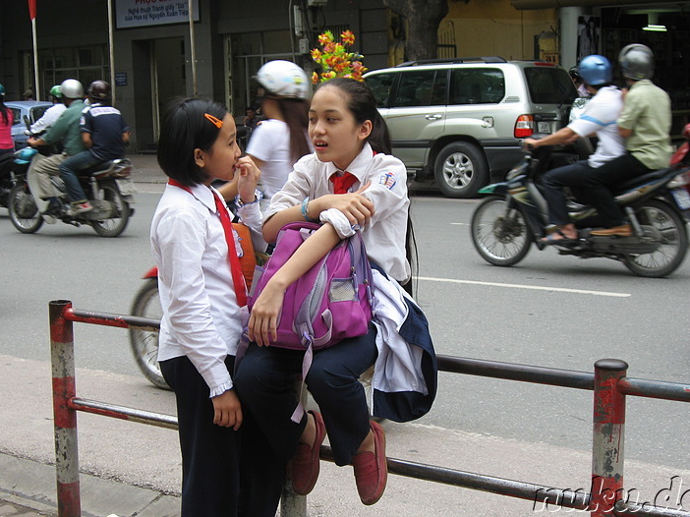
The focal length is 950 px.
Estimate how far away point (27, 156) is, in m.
12.016
